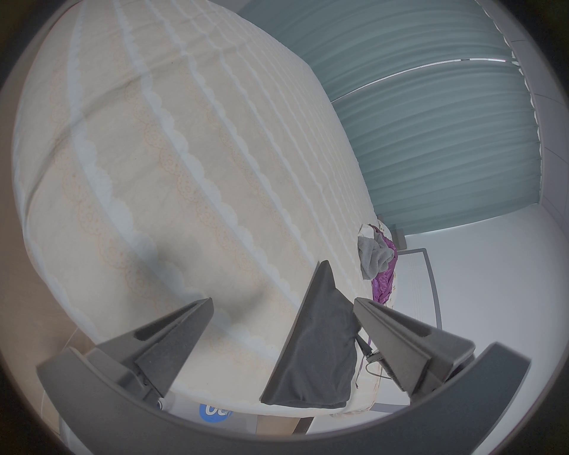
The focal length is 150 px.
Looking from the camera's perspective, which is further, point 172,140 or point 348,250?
point 348,250

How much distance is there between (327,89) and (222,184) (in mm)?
1646

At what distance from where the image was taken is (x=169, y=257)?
100 mm

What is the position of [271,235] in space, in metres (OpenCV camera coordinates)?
(-0.016, 0.009, 0.194)

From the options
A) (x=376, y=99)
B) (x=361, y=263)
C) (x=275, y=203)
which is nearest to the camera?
(x=275, y=203)

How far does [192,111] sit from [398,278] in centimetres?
170.6

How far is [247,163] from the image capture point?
0.182 meters

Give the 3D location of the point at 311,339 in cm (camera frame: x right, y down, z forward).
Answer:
(4.0, 16.3, 19.2)

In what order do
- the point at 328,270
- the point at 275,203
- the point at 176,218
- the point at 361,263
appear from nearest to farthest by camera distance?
1. the point at 176,218
2. the point at 275,203
3. the point at 328,270
4. the point at 361,263

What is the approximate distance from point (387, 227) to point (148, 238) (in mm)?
2139

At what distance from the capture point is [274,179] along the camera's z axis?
218mm

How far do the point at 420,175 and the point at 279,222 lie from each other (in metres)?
1.751

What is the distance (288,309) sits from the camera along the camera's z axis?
0.628 feet

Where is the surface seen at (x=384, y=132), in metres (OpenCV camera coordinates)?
(0.930, -0.893, 1.131)

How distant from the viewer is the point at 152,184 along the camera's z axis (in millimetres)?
96

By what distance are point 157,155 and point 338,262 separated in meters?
0.374

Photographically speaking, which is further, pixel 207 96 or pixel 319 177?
pixel 319 177

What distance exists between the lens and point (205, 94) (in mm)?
141

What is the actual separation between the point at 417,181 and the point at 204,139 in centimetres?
183.9

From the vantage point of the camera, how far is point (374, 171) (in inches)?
55.28

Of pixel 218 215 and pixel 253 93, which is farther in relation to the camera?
pixel 253 93

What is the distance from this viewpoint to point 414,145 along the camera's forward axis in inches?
41.55

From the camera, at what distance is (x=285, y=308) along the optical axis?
7.39 inches
